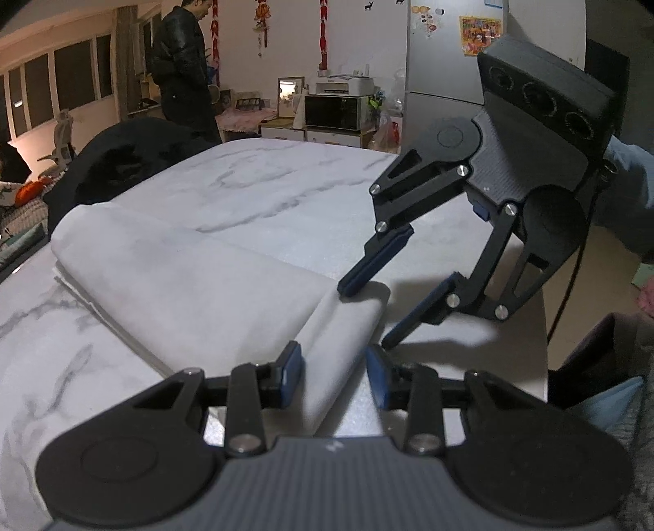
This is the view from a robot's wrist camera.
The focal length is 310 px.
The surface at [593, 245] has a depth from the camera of 6 feet.
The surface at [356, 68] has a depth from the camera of 6 feet.
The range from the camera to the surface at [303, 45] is 7 feet.
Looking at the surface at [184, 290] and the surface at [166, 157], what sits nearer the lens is the surface at [184, 290].
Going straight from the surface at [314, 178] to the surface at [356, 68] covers 7 feet.
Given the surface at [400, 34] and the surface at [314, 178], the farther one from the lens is the surface at [400, 34].
